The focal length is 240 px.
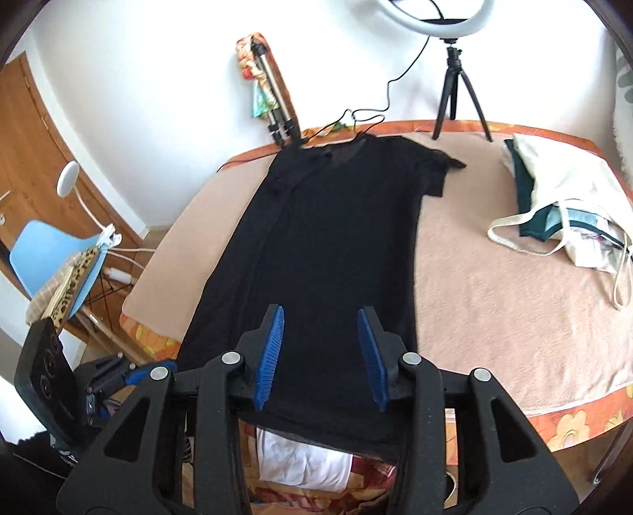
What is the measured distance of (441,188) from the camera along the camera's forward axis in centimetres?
32.1

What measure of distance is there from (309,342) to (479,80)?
624 millimetres

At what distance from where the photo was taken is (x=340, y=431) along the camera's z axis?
170 millimetres

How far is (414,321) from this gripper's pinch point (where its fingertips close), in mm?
133

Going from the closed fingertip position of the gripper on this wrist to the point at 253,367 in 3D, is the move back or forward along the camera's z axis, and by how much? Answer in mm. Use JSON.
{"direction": "back", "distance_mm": 59}

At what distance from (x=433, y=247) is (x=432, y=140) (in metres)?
0.288

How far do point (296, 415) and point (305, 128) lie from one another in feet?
2.177

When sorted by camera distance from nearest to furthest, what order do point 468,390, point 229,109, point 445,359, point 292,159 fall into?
1. point 468,390
2. point 445,359
3. point 292,159
4. point 229,109

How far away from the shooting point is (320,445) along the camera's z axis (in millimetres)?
172

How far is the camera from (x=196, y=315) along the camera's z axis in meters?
0.318

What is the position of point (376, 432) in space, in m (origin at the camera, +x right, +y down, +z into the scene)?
(0.049, 0.152, 0.160)

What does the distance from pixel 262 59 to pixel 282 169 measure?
288 millimetres

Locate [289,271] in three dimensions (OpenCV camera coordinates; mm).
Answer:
(-37, 26, 317)

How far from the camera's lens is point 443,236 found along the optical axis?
274 millimetres

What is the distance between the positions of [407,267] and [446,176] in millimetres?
198

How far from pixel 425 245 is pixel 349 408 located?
20.1cm

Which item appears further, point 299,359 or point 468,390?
point 299,359

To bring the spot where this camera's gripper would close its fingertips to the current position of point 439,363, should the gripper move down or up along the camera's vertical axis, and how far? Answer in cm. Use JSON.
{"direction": "down", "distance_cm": 6.7}

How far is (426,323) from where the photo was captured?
0.218m

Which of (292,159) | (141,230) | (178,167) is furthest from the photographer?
(141,230)

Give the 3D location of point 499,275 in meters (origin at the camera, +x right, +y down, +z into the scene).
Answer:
(0.201, 0.027, 0.214)

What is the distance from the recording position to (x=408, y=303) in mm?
224

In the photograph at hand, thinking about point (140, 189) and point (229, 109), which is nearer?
point (229, 109)

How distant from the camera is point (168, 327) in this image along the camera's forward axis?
0.338 m

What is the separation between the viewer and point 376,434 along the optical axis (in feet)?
0.518

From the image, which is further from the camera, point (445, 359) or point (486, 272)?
point (486, 272)

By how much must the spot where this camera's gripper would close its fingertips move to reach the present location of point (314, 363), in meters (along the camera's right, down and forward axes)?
(-0.005, 0.075, 0.095)
